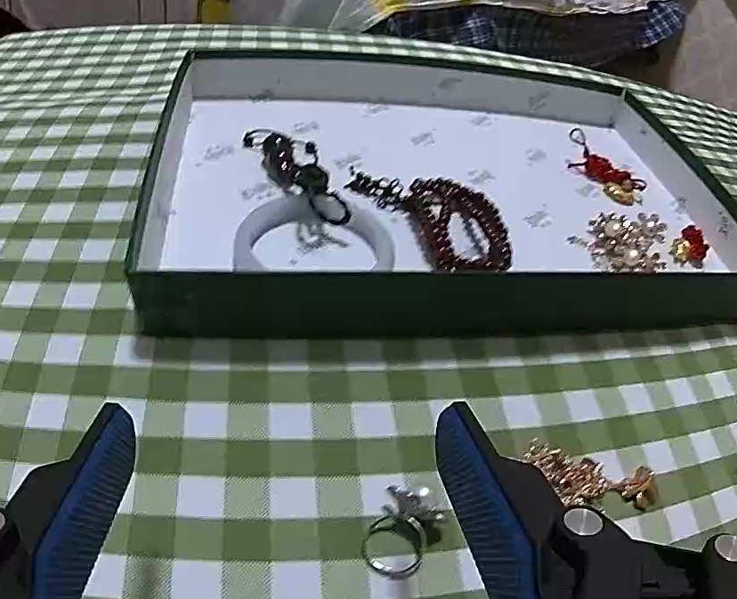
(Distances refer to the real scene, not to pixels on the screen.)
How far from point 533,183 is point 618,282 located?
119mm

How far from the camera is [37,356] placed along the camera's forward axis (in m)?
0.180

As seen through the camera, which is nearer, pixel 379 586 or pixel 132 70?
pixel 379 586

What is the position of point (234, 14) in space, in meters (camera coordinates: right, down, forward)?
(-0.163, -0.368, 0.625)

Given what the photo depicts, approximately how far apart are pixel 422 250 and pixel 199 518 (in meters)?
0.154

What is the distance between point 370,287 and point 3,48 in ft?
1.630

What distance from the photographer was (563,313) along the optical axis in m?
0.222

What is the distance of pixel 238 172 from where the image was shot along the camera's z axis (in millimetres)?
277

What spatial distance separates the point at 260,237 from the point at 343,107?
145mm

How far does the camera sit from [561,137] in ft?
1.202

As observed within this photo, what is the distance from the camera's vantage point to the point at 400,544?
0.158 m

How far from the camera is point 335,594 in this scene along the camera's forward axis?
5.66 inches

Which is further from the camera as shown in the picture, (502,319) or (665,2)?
(665,2)

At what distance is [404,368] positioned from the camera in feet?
0.679

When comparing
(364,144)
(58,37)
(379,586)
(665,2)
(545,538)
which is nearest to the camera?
(545,538)

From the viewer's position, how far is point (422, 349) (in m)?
0.214

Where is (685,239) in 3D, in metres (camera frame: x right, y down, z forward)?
(0.192, -0.033, 0.288)

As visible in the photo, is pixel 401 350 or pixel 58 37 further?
pixel 58 37

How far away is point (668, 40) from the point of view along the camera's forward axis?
1452mm

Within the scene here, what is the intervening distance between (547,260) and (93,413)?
215mm

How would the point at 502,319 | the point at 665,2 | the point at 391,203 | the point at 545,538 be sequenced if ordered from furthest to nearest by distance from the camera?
the point at 665,2
the point at 391,203
the point at 502,319
the point at 545,538

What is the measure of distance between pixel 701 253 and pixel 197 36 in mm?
464

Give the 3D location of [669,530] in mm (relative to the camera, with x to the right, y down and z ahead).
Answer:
(116, 86, 170)
